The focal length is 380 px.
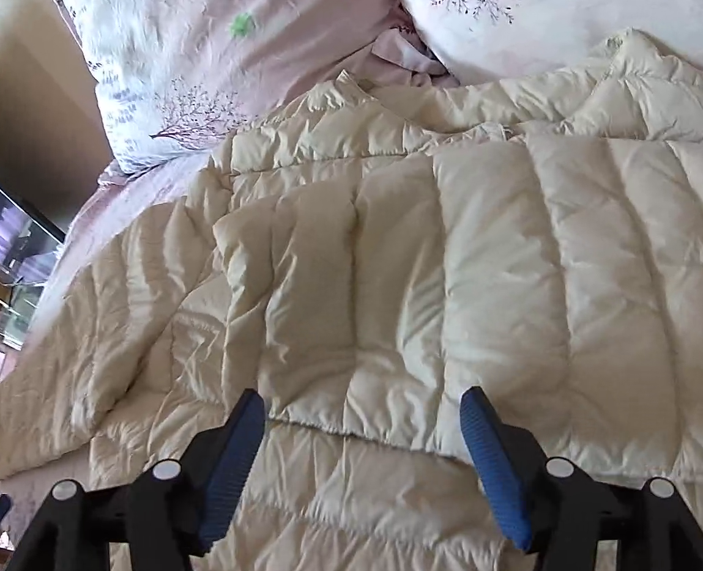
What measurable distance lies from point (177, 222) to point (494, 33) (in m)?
0.271

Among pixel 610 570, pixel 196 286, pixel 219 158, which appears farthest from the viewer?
pixel 219 158

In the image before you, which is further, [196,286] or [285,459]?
[196,286]

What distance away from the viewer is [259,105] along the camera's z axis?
0.283 m

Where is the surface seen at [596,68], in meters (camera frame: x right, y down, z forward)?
(0.149, -0.139, 0.165)

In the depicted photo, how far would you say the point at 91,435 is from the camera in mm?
180

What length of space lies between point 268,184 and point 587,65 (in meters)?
0.220

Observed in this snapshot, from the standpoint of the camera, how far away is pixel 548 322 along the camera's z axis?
0.380 feet

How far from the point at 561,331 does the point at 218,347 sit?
15.2 cm

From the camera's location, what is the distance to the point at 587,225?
0.130 meters

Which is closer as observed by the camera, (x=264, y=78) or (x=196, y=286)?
(x=196, y=286)

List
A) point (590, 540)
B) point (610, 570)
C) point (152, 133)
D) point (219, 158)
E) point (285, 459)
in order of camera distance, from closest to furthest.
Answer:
point (590, 540), point (610, 570), point (285, 459), point (219, 158), point (152, 133)

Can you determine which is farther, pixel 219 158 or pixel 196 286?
pixel 219 158

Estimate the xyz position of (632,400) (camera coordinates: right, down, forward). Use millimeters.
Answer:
(90, 35, 90)

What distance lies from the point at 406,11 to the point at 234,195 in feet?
0.689

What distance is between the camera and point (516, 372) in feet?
0.361

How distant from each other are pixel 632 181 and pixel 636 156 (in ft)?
0.062

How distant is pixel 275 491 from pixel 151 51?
37.7 centimetres

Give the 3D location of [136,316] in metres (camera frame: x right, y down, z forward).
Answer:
(-0.143, 0.018, 0.217)

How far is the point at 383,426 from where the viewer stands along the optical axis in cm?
11.9

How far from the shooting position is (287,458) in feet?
0.417

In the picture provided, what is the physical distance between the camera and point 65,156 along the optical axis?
0.579m

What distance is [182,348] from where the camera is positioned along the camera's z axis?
18.6 centimetres
